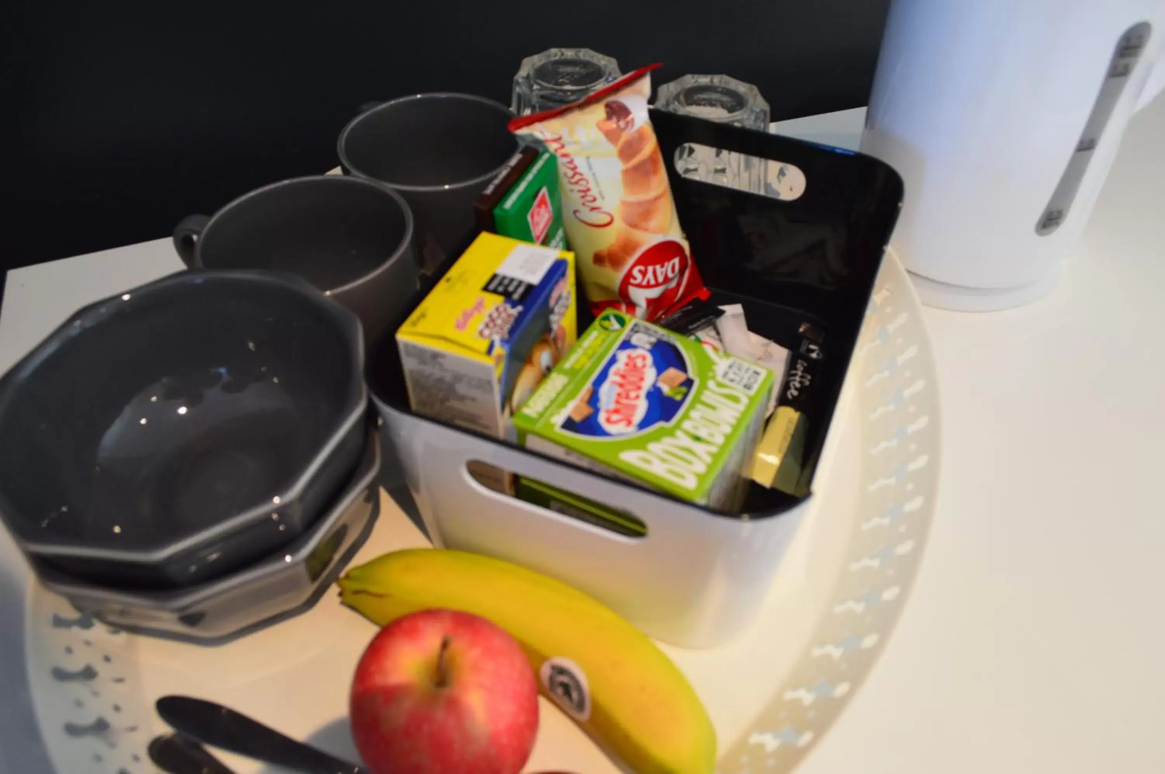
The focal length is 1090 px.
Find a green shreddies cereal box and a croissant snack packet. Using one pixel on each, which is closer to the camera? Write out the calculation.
Green shreddies cereal box: at (651, 410), depth ≈ 45.0 cm
Croissant snack packet: at (619, 200), depth ≈ 53.7 cm
Depths: 45.0 < 53.7
Closer to the camera: green shreddies cereal box
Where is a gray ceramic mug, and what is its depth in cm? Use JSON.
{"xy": [318, 242], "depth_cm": 58.6}
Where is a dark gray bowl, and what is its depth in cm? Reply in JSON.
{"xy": [253, 581], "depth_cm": 42.8}
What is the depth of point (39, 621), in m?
0.472
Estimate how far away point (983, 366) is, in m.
0.601
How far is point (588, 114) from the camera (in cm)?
52.6
